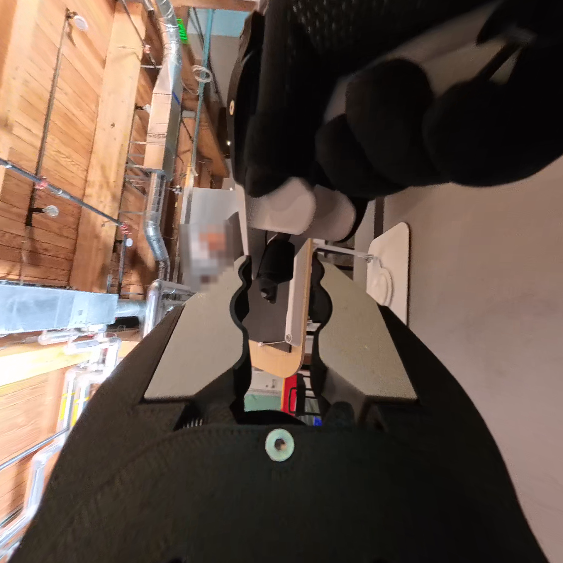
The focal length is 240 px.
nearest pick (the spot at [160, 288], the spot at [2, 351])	The spot at [2, 351].
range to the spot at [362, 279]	1.9 ft.
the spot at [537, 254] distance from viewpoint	0.6 ft.
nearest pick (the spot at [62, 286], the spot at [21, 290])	The spot at [21, 290].
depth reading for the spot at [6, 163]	5.4 ft.
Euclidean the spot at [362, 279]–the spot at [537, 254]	1.3 ft.
